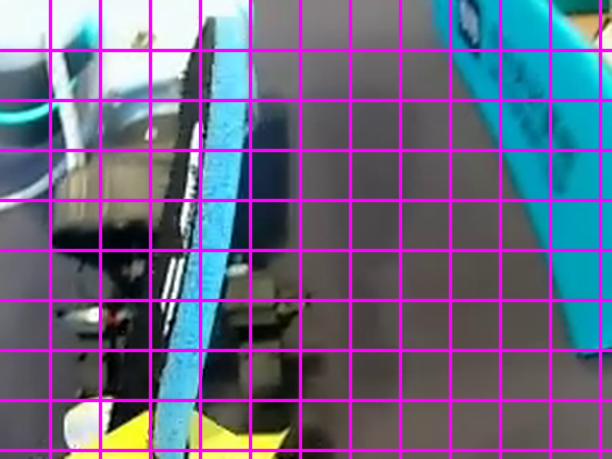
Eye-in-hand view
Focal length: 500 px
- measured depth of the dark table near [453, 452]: 0.25 meters
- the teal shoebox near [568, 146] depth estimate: 0.26 meters
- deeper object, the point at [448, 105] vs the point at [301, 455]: The point at [448, 105]
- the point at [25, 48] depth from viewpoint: 0.25 meters
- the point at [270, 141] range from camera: 0.42 meters
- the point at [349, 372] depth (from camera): 0.29 meters
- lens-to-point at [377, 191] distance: 0.37 meters
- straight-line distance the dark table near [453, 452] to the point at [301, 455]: 0.09 meters
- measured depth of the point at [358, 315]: 0.31 meters
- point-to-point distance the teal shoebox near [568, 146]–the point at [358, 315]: 0.16 meters
